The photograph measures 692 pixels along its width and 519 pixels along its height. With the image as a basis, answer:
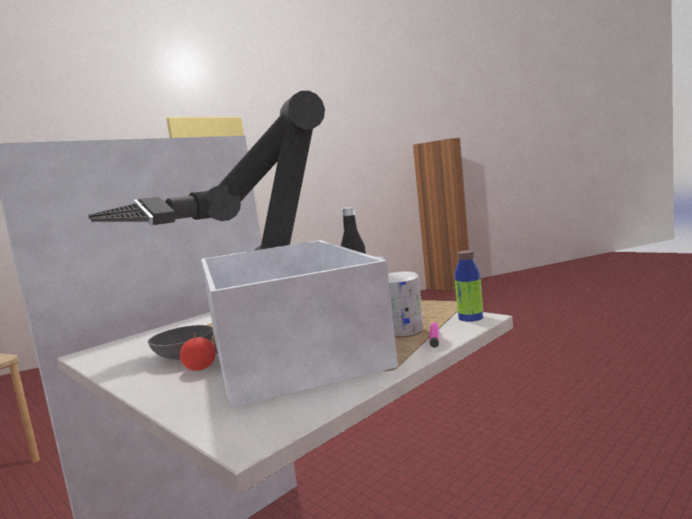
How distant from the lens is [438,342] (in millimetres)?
834

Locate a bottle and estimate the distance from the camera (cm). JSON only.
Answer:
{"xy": [468, 288], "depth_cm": 94.9}

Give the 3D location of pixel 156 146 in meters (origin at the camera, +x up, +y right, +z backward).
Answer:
(0.300, -0.503, -1.313)

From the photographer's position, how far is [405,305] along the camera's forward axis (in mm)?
892

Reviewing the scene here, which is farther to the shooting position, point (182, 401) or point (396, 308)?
point (396, 308)

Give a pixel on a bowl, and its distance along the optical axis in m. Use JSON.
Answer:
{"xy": [177, 338], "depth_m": 1.001}

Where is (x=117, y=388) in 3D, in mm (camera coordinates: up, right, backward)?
(-218, -385, -830)

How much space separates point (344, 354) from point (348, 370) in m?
0.027

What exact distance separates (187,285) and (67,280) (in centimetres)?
30.3

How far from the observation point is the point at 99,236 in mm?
1221

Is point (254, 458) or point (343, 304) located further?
point (343, 304)

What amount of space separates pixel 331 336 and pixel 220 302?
0.560 ft

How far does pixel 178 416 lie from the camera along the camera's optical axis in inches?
27.43

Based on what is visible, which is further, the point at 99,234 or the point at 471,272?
the point at 99,234

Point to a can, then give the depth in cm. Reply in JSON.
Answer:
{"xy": [406, 304], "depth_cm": 89.2}

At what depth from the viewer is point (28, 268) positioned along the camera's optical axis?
1.118 metres

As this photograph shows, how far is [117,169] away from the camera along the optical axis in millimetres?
1244

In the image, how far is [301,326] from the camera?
0.716m

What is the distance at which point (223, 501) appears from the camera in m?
1.491

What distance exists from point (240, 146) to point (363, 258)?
0.826 meters
